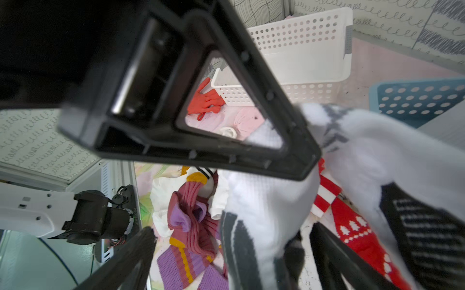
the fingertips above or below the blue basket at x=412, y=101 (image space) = below
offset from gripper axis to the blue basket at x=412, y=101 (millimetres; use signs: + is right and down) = (289, -26)
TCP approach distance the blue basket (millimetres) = 199
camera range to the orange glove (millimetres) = 493
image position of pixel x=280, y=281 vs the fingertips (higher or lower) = lower
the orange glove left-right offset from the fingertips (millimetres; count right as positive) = -73
